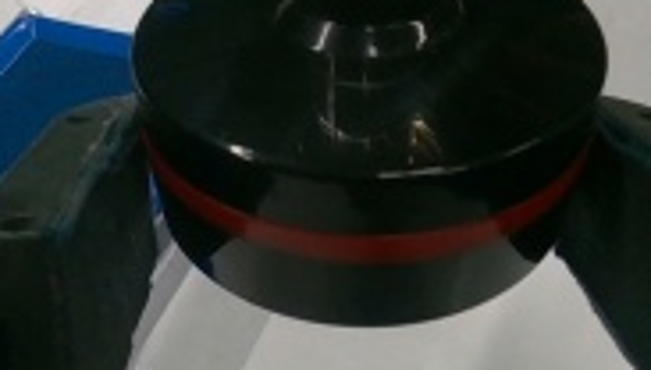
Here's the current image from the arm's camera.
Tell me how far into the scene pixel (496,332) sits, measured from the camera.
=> Approx. 6.6 inches.
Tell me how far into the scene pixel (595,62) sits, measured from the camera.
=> Approx. 3.1 inches.
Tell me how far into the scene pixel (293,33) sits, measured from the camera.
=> Approx. 3.1 inches.
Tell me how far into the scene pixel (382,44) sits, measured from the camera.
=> Approx. 3.0 inches.
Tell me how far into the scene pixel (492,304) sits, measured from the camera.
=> Approx. 6.8 inches.
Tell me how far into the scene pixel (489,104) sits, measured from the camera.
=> Approx. 2.9 inches.
